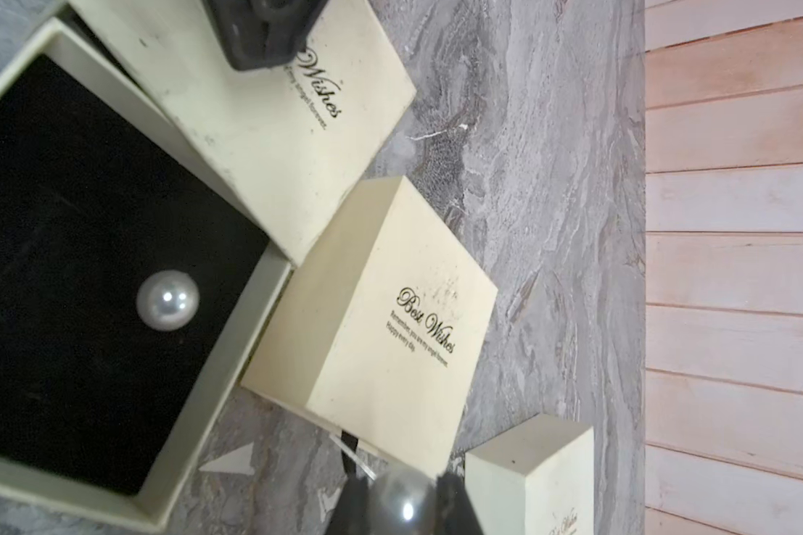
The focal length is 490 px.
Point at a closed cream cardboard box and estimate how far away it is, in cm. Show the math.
Position in the image: (377, 320)
Endpoints: (338, 430), (440, 219)
Size in pixels = √((440 − 338)² + (430 − 219)²) = 234 px
True size ≈ 7.9 cm
Distance = focal length × true size / size in pixels = 490 × 7.9 / 234 = 16.5 cm
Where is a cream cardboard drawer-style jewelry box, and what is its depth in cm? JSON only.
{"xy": [258, 116], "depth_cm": 13.0}
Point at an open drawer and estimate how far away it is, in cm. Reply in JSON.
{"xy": [220, 372], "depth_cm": 13.1}
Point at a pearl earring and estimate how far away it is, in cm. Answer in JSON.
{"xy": [402, 518], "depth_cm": 8.9}
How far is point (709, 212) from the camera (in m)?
0.52
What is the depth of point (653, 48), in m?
0.57
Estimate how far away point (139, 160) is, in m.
0.12
